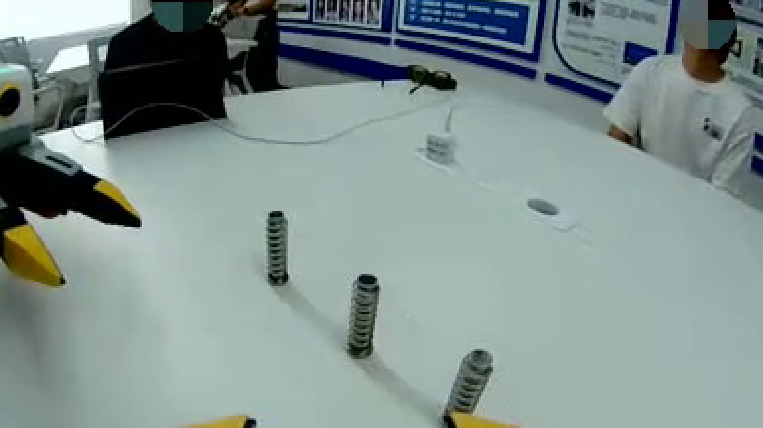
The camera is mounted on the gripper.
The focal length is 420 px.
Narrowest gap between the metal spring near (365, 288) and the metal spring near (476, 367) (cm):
6.4 cm
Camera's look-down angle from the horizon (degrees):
28°
